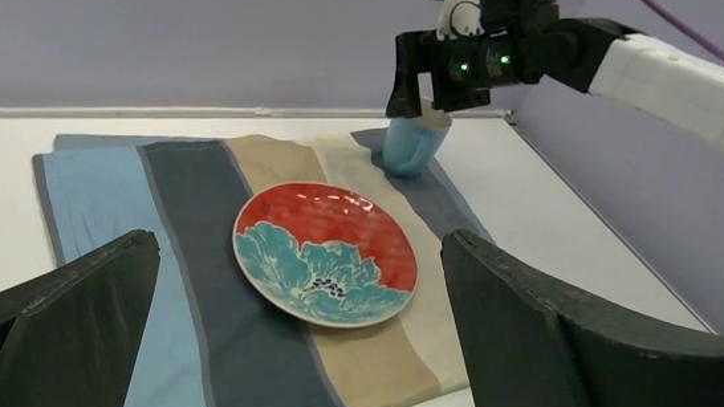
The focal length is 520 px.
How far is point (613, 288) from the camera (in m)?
0.717
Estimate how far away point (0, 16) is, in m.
0.590
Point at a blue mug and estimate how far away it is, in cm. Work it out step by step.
Position in the image: (413, 138)
Endpoints: (389, 123), (434, 152)
Span in pixels = sqrt((434 - 389)^2 + (152 - 123)^2) = 54 px
True span ≈ 7.4 cm
Distance from the camera = focal length * true span / span in pixels = 520 * 7.4 / 54 = 71.3 cm
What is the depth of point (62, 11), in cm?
61.1
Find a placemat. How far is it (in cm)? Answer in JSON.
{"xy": [235, 378], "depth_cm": 46.5}
